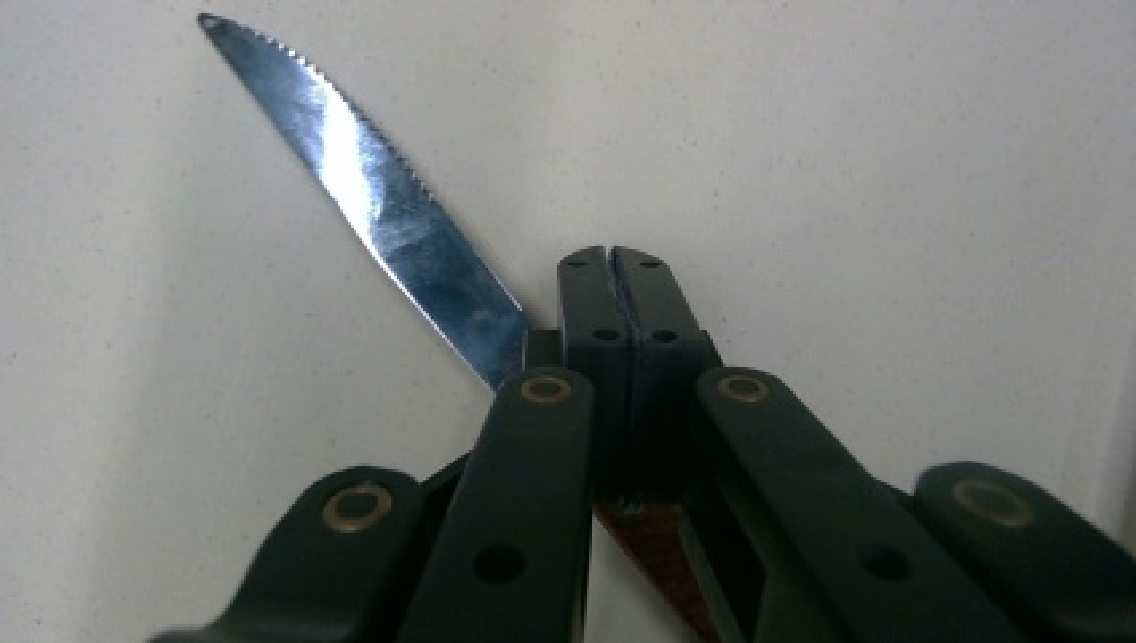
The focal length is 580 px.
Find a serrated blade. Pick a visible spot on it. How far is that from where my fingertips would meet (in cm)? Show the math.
Where the fingertips would meet: pixel (593, 296), depth ~ 10.8 cm
Serrated blade: pixel (376, 202), depth ~ 10.8 cm
Forward = object depth - fingertip depth = 10.8 - 10.8 = 0.0 cm
Right of the fingertips ~ -4.0 cm
Down from the fingertips ~ -1.8 cm
Total distance = sqrt(forward**2 + right**2 + down**2) = sqrt(0.0**2 + (-4.0)**2 + (-1.8)**2) = 4.4 cm
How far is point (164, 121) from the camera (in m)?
0.107
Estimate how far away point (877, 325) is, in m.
0.114
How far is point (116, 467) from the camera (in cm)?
10.9
